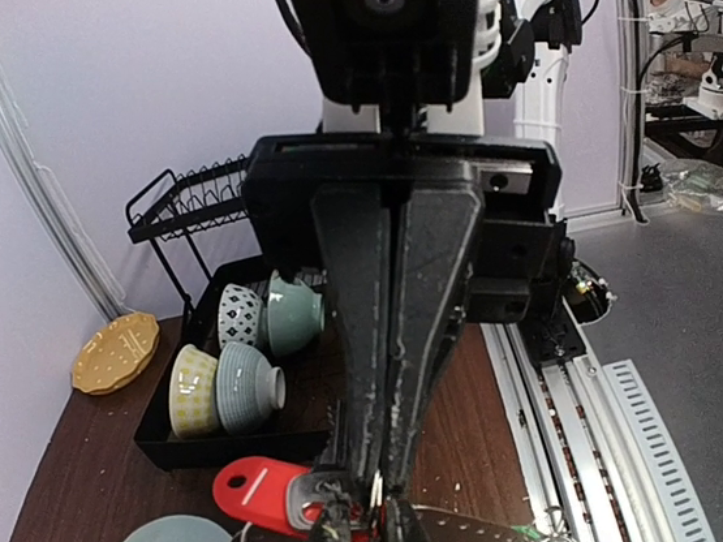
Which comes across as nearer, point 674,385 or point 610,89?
point 674,385

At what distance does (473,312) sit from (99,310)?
87.0 cm

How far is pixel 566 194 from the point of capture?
67.9cm

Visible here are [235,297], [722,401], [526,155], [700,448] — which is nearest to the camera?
[526,155]

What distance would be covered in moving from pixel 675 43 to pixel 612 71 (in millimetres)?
120

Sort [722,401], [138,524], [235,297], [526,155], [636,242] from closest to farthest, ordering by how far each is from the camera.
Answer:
[526,155] < [722,401] < [138,524] < [235,297] < [636,242]

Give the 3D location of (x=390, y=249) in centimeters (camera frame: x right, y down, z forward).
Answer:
(0.7, -0.6, 11.2)

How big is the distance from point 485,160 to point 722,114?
126.1 cm

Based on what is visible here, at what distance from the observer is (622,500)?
31.9 centimetres

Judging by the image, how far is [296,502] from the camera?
9.9cm

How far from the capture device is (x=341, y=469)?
9.9 centimetres

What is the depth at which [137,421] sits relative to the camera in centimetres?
56.3

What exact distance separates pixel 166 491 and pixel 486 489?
37.4 centimetres

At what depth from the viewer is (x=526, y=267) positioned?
145mm

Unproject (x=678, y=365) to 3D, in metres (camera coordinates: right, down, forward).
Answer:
(0.370, 0.106, 0.412)

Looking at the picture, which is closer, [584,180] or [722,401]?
[722,401]

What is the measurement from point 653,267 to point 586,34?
358 millimetres

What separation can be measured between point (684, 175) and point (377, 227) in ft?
2.74

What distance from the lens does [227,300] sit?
555 mm

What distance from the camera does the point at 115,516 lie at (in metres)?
0.43

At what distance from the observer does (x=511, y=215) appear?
0.444 ft

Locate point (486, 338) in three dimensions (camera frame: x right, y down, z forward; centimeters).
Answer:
(16.0, 8.5, 53.9)

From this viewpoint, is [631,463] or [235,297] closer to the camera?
[631,463]
